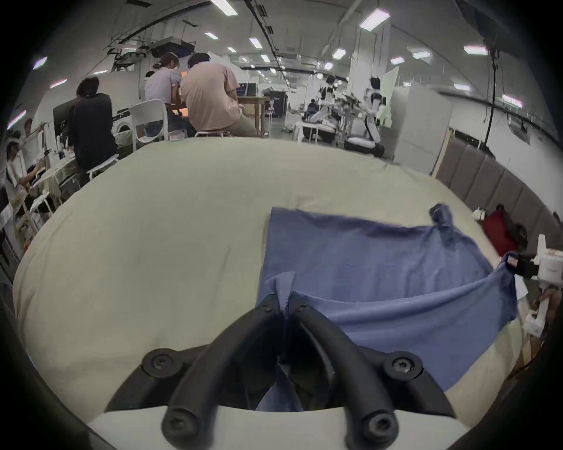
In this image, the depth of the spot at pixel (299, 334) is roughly 3 in.
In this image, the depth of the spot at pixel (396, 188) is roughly 19 in.
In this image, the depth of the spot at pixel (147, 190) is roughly 13 in.
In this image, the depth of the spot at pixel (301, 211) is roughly 11 in.
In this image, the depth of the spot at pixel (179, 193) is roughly 13 in.
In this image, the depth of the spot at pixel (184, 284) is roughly 7 in.
